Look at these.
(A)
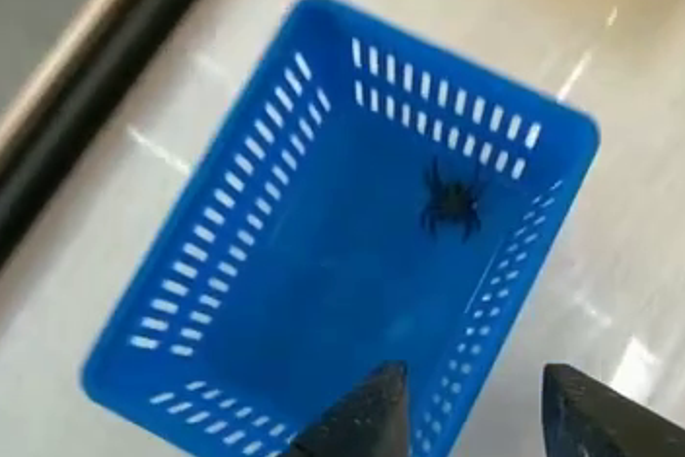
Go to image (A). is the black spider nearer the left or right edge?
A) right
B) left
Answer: A
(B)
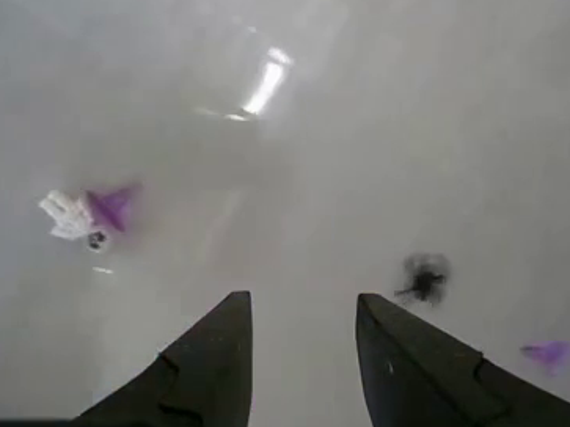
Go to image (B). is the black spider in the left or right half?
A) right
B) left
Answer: A
